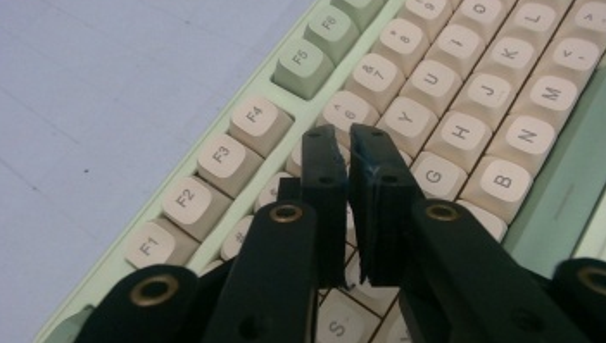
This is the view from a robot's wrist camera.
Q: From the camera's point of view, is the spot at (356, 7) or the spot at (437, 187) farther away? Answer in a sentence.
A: My answer is the spot at (356, 7).
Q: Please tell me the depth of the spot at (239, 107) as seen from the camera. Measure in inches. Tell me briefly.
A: Roughly 5.4 inches.
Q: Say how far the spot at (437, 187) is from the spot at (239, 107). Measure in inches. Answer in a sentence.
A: The distance is about 2.9 inches.
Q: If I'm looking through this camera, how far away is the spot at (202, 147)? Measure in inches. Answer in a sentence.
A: I'd say 5.3 inches.
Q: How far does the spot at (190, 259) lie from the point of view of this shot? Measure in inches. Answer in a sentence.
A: The camera is 5.1 inches from the spot at (190, 259).
